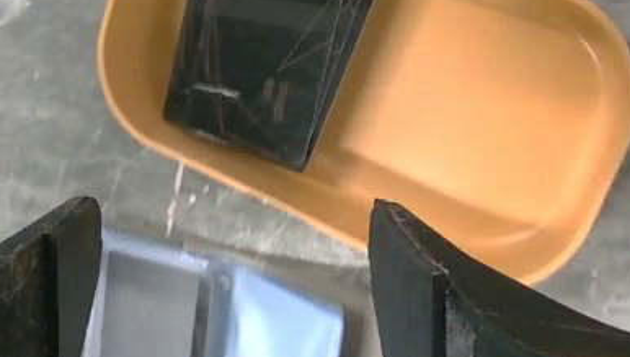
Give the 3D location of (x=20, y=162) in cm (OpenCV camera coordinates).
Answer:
(-15.2, -0.8, 35.4)

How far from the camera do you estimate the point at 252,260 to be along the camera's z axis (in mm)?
311

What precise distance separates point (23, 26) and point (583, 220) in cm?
27.2

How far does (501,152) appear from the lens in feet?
0.858

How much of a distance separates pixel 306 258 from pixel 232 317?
0.133 feet

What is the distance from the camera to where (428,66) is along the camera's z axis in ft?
0.877

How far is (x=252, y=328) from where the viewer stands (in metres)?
0.297

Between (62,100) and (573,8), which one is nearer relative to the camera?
(573,8)

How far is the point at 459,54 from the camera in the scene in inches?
10.33

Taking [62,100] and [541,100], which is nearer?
[541,100]

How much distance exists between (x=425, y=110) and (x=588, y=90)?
5.7cm

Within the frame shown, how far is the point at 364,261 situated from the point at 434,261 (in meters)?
0.185

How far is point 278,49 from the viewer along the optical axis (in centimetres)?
26.3

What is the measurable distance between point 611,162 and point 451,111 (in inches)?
2.43

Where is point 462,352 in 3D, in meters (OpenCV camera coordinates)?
(0.017, 0.020, 0.086)

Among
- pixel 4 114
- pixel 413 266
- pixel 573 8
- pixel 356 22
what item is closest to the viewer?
pixel 413 266

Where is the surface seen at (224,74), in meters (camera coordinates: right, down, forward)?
(-0.036, -0.041, 0.273)

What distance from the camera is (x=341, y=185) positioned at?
285mm

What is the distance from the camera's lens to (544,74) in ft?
0.829

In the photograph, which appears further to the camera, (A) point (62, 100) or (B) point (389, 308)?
(A) point (62, 100)

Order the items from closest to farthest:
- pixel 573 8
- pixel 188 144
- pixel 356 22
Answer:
pixel 573 8, pixel 356 22, pixel 188 144

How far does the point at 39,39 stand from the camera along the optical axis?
33.9 cm
